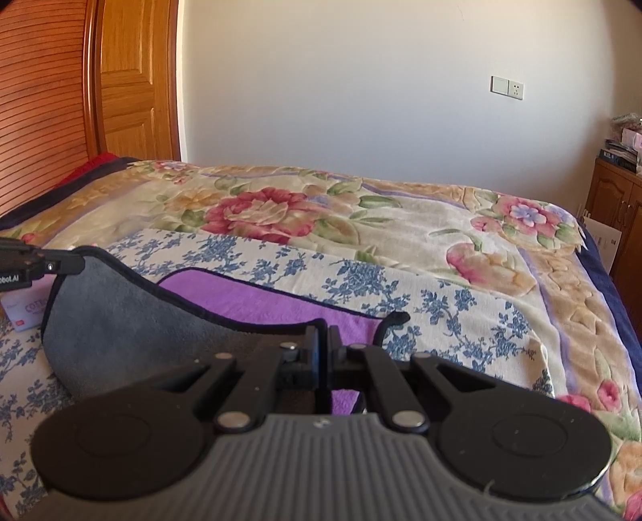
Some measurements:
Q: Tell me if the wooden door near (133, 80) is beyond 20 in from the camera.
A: yes
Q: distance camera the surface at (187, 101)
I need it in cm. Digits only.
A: 158.6
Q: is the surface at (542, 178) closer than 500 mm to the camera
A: no
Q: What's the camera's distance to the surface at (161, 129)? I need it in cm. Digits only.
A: 152.5
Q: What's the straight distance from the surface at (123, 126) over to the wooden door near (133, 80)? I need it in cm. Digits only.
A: 28.5
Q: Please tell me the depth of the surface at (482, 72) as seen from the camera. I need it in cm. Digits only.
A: 103.0
